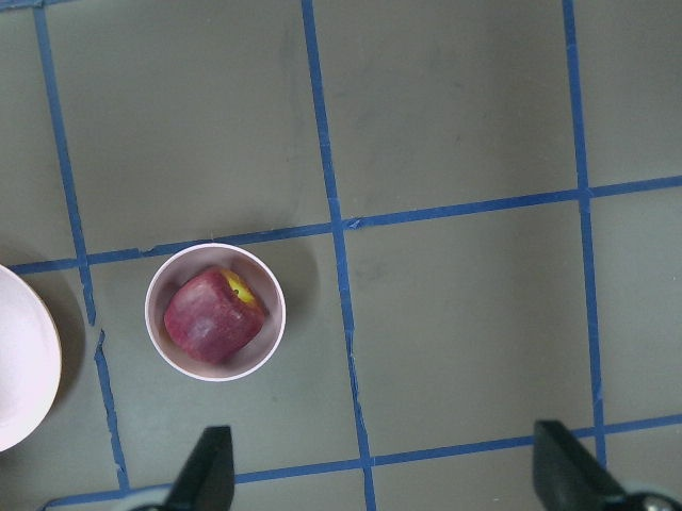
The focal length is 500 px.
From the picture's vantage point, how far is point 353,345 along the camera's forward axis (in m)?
0.482

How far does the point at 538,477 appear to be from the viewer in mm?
144

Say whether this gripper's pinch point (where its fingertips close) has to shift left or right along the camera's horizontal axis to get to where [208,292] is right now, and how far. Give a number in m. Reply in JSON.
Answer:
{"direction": "left", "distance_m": 0.124}

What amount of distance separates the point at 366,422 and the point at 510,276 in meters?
0.202

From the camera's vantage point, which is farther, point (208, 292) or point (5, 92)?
point (5, 92)

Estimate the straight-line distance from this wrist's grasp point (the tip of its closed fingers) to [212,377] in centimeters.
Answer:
30.0

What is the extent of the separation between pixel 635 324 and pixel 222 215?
414mm

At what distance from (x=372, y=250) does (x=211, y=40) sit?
0.242m

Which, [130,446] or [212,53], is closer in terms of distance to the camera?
[212,53]

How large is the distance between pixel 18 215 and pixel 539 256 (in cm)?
49.5

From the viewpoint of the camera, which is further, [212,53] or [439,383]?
[439,383]

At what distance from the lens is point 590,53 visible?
453 millimetres

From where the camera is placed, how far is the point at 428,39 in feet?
1.476

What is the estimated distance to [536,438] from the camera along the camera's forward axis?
0.145m

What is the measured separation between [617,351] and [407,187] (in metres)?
0.264

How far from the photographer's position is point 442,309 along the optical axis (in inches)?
18.83

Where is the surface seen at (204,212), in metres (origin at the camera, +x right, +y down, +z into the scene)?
(-0.130, -0.042, 0.466)

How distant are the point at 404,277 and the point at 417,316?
4.1 cm

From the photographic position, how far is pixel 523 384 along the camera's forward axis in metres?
0.489

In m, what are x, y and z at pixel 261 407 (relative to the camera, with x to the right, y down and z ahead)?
(-0.080, 0.148, 0.489)

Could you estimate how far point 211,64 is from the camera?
45.0 cm

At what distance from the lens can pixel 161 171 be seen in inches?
18.16

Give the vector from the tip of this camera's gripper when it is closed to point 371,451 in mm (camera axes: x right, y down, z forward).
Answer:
(17, 137, 335)

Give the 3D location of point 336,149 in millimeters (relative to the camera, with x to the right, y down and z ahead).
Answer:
(-6, -100, 460)

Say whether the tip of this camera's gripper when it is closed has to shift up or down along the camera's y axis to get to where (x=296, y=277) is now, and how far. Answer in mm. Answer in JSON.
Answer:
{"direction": "up", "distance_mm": 38}
